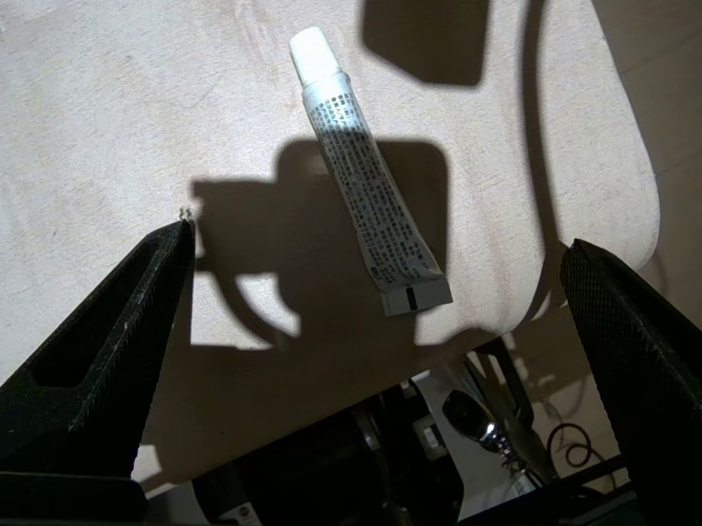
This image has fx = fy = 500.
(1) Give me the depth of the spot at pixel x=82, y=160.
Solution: about 11.8 cm
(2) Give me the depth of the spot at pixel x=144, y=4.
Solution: about 11.6 cm
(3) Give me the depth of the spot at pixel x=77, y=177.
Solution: about 11.8 cm
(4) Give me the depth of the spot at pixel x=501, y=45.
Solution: about 12.6 cm
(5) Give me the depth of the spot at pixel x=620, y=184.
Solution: about 13.4 cm
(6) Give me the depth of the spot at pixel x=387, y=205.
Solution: about 12.1 cm
